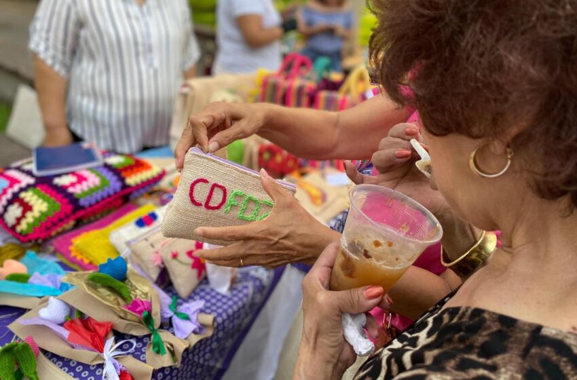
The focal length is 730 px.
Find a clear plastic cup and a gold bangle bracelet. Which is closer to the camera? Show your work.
Clear plastic cup: pixel (382, 237), depth ≈ 74.5 cm
Gold bangle bracelet: pixel (472, 255), depth ≈ 83.3 cm
Comparison: 74.5 < 83.3
Closer: clear plastic cup
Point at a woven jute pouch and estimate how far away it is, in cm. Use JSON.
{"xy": [215, 197], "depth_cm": 86.8}
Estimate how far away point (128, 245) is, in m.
1.119
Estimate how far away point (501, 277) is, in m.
0.726
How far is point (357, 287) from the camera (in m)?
0.769
